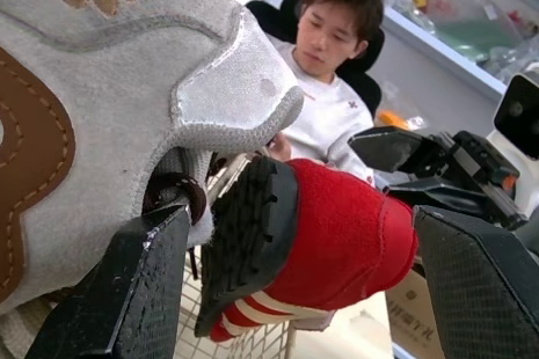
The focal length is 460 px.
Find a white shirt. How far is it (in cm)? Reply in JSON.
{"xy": [335, 114], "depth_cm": 120.2}
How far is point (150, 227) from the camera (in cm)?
9.4
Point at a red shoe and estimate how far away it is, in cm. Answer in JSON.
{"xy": [307, 242], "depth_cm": 15.4}
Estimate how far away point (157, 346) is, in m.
0.080
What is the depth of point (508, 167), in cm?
27.0
